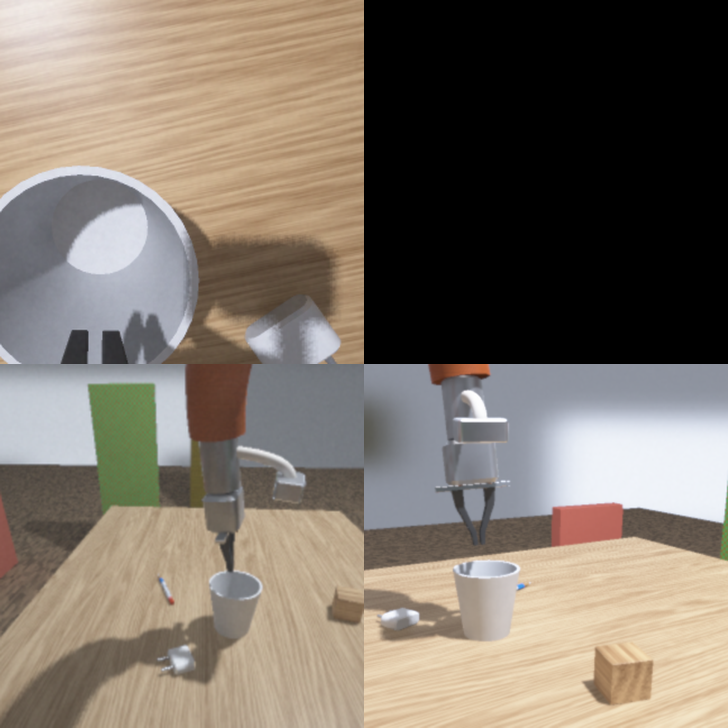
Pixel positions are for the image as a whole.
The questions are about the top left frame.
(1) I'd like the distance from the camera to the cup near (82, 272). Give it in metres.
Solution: 0.231 m
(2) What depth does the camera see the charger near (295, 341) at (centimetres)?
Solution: 23.6 cm
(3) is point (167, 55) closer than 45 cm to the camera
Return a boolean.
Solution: True
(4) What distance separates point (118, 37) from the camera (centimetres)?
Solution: 22.1 cm
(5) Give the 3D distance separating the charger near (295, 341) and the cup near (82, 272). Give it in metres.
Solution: 0.113 m
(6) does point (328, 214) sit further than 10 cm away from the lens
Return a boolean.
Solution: True
